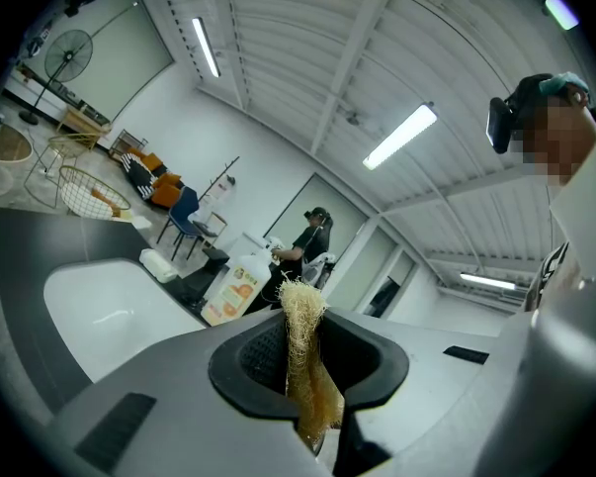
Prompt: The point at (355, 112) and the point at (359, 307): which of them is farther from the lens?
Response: Farther: the point at (359, 307)

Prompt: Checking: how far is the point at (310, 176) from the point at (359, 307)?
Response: That's roughly 10.2 ft.

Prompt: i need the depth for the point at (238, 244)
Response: Estimated at 7.6 ft.

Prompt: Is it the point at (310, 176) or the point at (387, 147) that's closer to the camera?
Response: The point at (387, 147) is closest.

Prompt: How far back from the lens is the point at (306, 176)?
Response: 9.9 ft from the camera.

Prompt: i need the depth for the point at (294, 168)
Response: It's 9.8 ft away.

